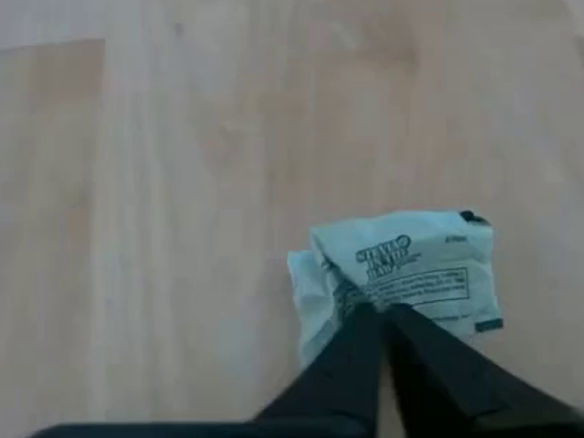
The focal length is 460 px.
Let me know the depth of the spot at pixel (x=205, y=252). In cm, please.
Somewhere near 11.3 cm.

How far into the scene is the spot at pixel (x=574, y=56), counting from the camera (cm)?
About 11.6 cm.

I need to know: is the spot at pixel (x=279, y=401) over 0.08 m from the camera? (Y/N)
N

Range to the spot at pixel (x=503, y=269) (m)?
I'd say 0.102 m.

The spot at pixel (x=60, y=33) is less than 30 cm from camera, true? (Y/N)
Y

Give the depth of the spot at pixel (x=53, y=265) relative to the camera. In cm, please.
Its depth is about 11.7 cm.

